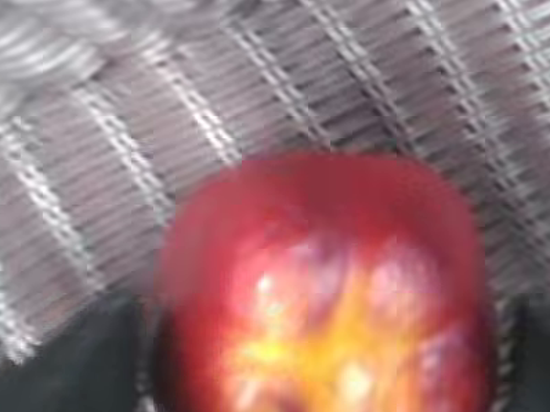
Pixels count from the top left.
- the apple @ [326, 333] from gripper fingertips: 3 centimetres
